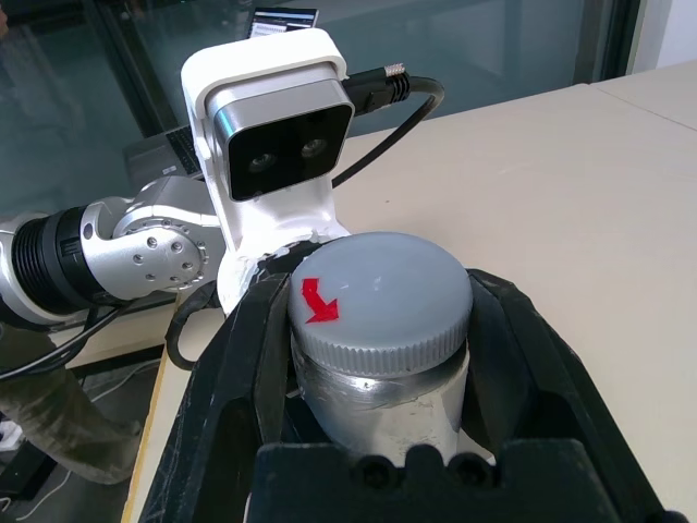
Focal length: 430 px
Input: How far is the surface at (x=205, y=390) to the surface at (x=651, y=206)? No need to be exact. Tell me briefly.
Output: 47 cm
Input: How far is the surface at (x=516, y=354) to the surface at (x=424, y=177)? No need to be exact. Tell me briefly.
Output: 48 cm
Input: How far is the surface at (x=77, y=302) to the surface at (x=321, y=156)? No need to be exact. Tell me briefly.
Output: 18 cm
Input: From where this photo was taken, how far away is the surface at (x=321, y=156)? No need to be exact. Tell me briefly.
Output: 17 cm or so.
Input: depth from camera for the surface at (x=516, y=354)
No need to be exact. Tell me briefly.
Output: About 9 cm.
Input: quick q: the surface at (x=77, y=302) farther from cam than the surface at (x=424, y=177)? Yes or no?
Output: no
